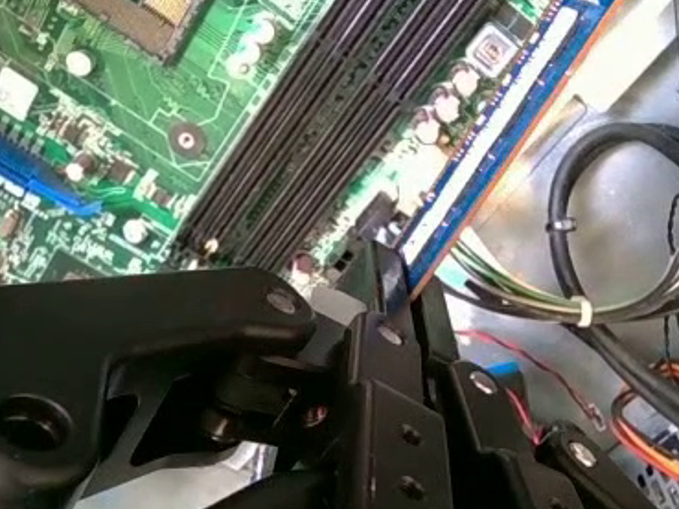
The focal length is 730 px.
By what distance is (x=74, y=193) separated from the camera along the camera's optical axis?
9.64 inches

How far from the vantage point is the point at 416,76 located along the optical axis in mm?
220

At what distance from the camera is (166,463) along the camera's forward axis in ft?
0.338

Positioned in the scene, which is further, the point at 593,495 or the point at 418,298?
the point at 418,298

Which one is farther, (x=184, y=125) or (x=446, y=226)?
(x=184, y=125)

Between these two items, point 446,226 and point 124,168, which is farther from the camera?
point 124,168

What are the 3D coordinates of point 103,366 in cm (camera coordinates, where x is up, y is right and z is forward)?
(-1.2, -2.6, 8.0)

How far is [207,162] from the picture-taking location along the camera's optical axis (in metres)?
0.242

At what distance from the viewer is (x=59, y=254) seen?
10.23 inches

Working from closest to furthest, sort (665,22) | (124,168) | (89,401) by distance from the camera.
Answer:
1. (89,401)
2. (665,22)
3. (124,168)

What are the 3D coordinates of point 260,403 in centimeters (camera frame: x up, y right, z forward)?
(-2.2, -1.2, 10.7)

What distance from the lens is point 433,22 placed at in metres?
0.213

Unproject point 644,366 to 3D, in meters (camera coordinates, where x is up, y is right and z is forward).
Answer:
(-0.035, 0.096, 0.223)

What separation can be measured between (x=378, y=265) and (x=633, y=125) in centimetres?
13.3

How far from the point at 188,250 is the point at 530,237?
120 mm

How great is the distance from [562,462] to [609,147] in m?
0.164

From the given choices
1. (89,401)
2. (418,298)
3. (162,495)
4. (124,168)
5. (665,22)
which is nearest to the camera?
(89,401)

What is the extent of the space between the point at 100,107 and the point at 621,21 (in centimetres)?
16.2

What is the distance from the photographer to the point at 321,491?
3.27 inches

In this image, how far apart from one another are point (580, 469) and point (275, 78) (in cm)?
15.9

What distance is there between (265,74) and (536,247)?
113mm

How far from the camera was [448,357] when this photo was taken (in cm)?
13.0

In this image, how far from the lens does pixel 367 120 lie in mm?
228
